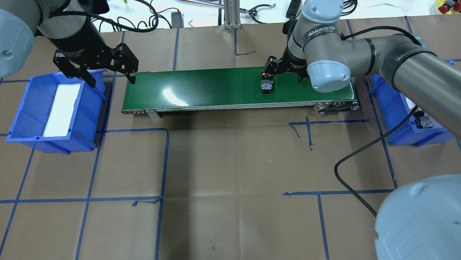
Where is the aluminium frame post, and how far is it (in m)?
(231, 8), 0.975 m
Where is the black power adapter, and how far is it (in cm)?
(177, 19), 121.2 cm
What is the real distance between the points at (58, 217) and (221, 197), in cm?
51.5
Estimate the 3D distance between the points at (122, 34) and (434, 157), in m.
1.264
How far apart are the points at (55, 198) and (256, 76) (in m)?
0.781
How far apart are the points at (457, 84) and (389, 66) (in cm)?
12.6
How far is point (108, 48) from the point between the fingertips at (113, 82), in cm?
10.5
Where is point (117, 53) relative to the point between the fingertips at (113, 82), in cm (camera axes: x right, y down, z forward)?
4.7, -3.8, -8.8
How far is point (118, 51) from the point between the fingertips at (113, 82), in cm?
11.8
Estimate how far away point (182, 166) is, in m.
0.836
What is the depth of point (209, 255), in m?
0.721
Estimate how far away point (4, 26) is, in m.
0.266
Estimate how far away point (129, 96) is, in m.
0.878
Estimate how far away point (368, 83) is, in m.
0.923
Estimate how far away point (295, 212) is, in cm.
75.8
